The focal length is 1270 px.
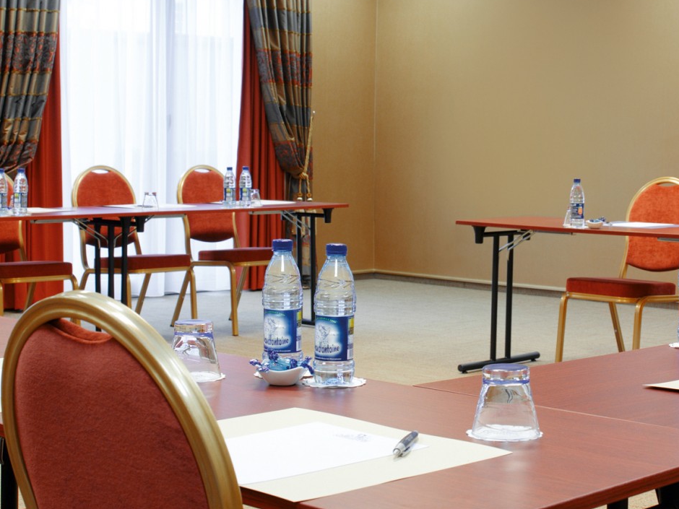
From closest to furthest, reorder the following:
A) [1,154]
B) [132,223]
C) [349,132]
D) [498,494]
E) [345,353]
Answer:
[498,494], [345,353], [132,223], [1,154], [349,132]

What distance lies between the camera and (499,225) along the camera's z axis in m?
6.13

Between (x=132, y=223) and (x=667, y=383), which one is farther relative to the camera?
(x=132, y=223)

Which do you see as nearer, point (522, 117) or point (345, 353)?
point (345, 353)

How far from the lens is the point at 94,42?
8.47m

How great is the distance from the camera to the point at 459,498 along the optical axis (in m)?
1.37

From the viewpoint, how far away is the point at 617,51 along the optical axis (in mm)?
8629

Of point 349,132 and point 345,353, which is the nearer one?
point 345,353

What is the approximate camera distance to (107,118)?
28.2 feet

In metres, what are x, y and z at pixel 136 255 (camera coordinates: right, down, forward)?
(-1.20, 0.00, 7.75)

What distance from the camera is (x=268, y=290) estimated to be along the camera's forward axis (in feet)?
6.97

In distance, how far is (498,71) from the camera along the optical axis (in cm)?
935

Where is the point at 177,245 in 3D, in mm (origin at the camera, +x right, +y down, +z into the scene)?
(-1126, -63, 9046)

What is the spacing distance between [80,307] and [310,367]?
0.83 m

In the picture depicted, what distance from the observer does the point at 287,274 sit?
2.14 m

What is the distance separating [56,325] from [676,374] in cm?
122

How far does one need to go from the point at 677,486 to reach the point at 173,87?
7615 millimetres

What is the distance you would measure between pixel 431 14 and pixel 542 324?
3131 millimetres

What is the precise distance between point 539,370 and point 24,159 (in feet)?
20.6

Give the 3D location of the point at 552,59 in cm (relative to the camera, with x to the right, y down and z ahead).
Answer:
(154, -141, 903)

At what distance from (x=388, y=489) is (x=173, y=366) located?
0.97ft

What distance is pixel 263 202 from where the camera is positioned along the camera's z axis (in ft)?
24.3

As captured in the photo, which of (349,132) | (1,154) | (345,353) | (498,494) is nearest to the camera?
(498,494)
